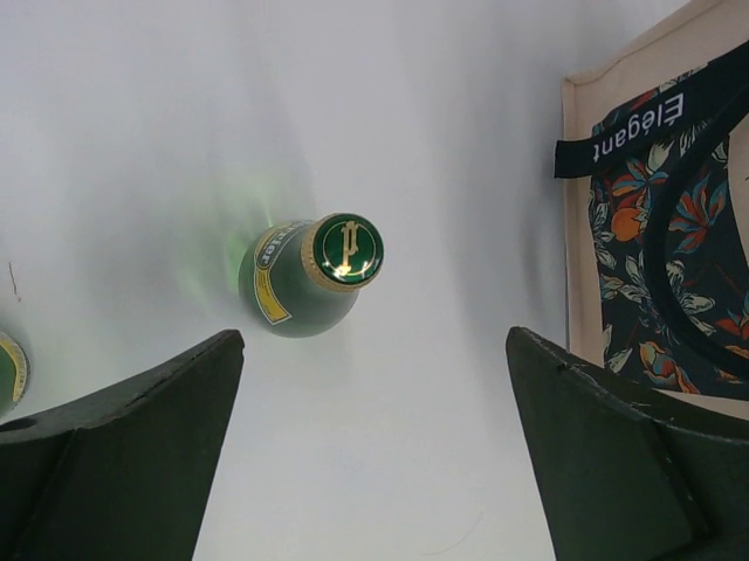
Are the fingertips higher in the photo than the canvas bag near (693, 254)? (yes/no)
No

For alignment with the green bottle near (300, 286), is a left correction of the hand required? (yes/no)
Yes

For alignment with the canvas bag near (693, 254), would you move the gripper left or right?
right

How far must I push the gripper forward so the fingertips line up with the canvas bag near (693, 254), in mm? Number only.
125

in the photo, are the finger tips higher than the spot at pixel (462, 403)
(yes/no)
Yes

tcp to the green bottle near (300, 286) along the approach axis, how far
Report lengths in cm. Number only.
4

